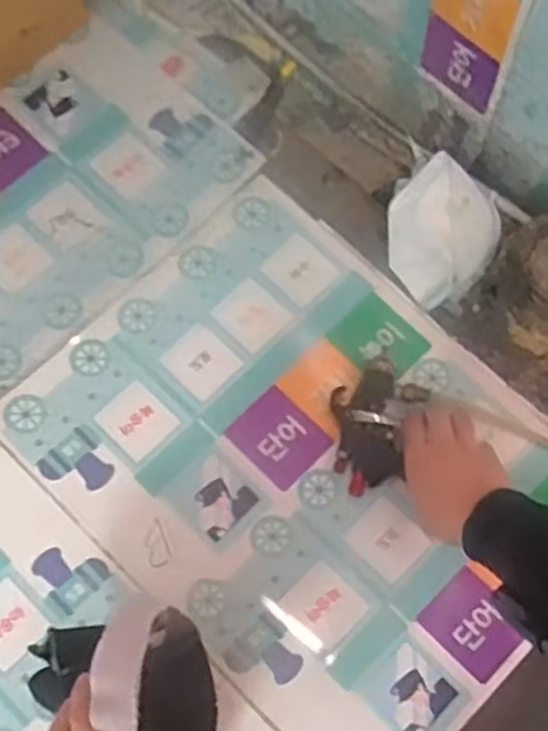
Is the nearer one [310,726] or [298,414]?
[310,726]

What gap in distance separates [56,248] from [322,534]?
415mm

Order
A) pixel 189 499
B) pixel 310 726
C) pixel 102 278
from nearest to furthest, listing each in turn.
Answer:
pixel 310 726, pixel 189 499, pixel 102 278

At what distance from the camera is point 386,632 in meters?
0.716

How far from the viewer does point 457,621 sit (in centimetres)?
71.4

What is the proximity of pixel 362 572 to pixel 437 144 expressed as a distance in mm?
466

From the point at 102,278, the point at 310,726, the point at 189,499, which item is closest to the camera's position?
the point at 310,726

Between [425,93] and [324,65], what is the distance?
139mm

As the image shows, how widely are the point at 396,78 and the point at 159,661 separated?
2.083 feet

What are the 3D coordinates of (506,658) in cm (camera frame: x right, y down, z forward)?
(21.7, 27.3, 70.6)

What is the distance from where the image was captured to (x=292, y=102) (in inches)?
36.75

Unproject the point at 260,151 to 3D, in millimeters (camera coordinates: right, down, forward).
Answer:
(-13, -230, 906)

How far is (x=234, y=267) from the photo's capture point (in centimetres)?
86.1

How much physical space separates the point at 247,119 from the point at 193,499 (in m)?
0.431

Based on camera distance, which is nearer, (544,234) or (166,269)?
(544,234)

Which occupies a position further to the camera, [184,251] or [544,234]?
[184,251]

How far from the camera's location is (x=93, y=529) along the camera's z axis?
76.4cm

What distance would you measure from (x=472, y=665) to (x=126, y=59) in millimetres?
761

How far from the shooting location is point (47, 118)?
940mm

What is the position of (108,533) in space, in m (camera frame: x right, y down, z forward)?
(-0.159, 0.163, 0.764)

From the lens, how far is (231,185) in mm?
892

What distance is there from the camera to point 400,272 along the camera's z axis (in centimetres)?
83.8

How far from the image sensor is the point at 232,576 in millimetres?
743
